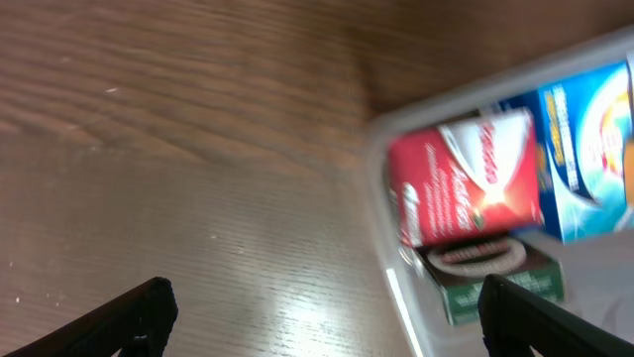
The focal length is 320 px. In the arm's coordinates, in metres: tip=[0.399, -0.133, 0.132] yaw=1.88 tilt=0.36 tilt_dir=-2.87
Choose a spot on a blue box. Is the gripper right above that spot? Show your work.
Blue box: pixel (580, 107)
Where the gripper would land: (315, 208)
Gap right in the picture: about 0.160 m
Gap up in the picture: about 0.070 m
Picture right, in the arm's axes = (cos(yaw), sin(yaw)) = (cos(1.88), sin(1.88)) = (-0.304, 0.953)
Picture up, in the arm's axes = (-sin(yaw), cos(yaw)) = (-0.953, -0.304)
Move = gap right * picture right + gap up * picture up = 0.160 * (-0.304, 0.953) + 0.070 * (-0.953, -0.304) = (-0.115, 0.131) m
Target = tip + move = (0.399, -0.133) + (-0.115, 0.131) = (0.284, -0.002) m
Length of the move = sqrt((-0.115)^2 + 0.131^2) = 0.174 m
Lined up (within 0.02 m)? 0.174 >= 0.02, so no
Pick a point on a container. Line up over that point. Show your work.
Container: pixel (597, 262)
Where the gripper would land: (315, 208)
Gap right in the picture: about 0.207 m
Gap up in the picture: about -0.038 m
Picture right, in the arm's axes = (cos(yaw), sin(yaw)) = (cos(1.88), sin(1.88)) = (-0.304, 0.953)
Picture up, in the arm's axes = (-sin(yaw), cos(yaw)) = (-0.953, -0.304)
Move = gap right * picture right + gap up * picture up = 0.207 * (-0.304, 0.953) + (-0.038) * (-0.953, -0.304) = (-0.027, 0.209) m
Target = tip + move = (0.399, -0.133) + (-0.027, 0.209) = (0.372, 0.076) m
Length of the move = sqrt((-0.027)^2 + 0.209^2) = 0.211 m
Already lined up (within 0.02 m)? 0.211 >= 0.02, so no
